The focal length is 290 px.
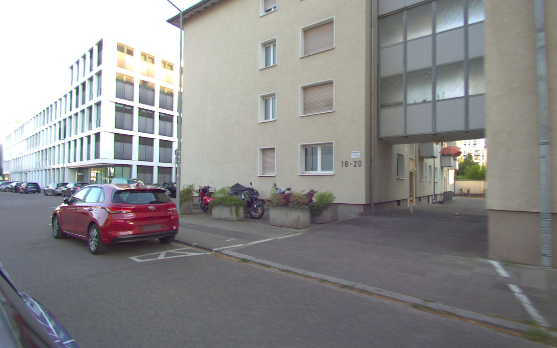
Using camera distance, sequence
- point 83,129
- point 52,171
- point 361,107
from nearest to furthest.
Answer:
point 361,107 < point 83,129 < point 52,171

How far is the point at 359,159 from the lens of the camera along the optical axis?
1193 centimetres

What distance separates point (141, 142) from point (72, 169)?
468 inches

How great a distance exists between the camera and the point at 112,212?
5.91 meters

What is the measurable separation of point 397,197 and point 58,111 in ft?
164

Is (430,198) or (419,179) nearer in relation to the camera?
(419,179)

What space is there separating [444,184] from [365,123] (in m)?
25.9

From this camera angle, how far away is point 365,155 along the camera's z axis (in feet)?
38.7

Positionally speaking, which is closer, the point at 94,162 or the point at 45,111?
the point at 94,162

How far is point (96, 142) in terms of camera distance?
33.6 meters

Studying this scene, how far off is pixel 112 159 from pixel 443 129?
32.6m

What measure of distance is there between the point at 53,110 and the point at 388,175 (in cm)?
5255

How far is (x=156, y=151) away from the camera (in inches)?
1445

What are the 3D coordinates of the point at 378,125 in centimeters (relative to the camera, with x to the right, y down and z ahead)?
(472, -211, 1310)

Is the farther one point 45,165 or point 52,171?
point 45,165

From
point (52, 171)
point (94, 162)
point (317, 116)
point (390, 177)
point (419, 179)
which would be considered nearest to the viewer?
point (317, 116)

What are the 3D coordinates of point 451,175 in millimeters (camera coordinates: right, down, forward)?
(23873, 387, 38915)

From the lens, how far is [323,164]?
1330 centimetres

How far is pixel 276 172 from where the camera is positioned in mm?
14380

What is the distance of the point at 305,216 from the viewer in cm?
849

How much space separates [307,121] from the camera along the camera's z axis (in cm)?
1347

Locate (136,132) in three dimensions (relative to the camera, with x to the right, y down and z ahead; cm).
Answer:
(-1657, -467, 3476)

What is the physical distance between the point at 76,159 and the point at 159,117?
11626mm
